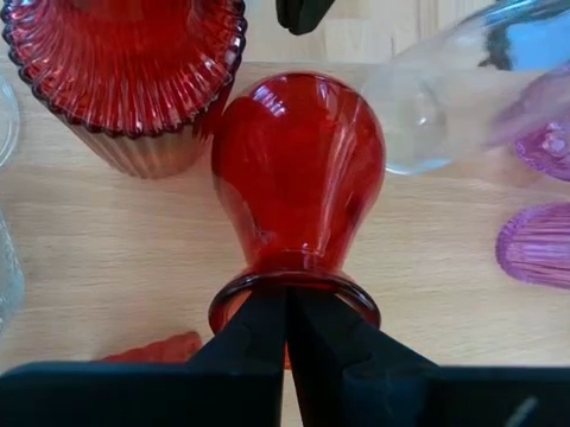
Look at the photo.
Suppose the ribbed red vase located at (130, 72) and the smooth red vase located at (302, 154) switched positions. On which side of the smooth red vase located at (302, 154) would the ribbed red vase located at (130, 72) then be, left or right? right
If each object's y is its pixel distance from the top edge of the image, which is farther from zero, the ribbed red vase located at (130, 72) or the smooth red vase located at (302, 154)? the smooth red vase
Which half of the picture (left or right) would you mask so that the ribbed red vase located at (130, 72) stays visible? right
